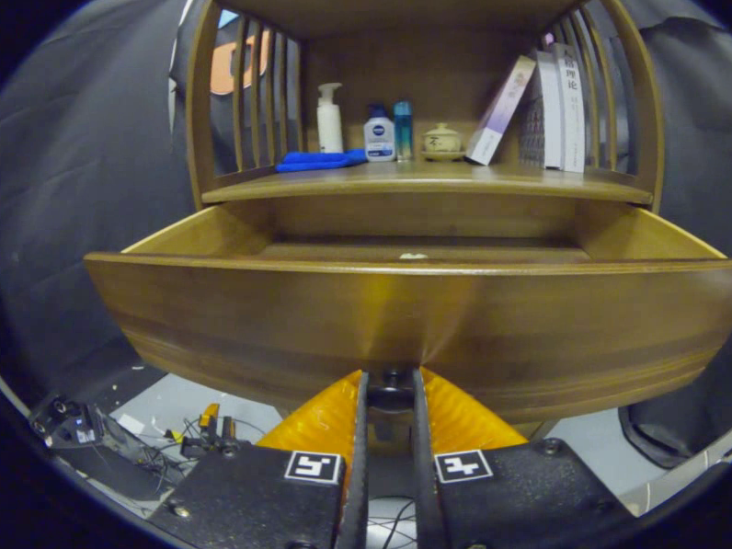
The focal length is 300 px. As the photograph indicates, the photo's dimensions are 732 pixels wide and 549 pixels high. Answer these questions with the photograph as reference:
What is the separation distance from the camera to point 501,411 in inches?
6.01

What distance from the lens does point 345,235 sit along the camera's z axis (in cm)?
45.6

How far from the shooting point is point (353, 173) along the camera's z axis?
0.361 m

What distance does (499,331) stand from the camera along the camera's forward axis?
124mm

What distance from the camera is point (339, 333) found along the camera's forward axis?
14.0cm

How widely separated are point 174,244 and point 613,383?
1.357 ft

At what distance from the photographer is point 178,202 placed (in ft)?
3.166

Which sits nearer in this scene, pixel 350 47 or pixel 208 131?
pixel 208 131

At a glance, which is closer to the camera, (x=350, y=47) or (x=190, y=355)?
(x=190, y=355)

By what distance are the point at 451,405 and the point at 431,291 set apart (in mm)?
56

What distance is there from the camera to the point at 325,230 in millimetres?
460

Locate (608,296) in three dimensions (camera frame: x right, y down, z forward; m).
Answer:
(0.115, 0.015, 0.106)

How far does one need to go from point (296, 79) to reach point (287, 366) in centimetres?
64.8

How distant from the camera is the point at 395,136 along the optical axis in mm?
530

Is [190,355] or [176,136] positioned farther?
[176,136]

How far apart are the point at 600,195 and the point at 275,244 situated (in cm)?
45.8

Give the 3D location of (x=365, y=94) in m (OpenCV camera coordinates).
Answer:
(-0.010, -0.436, 0.517)
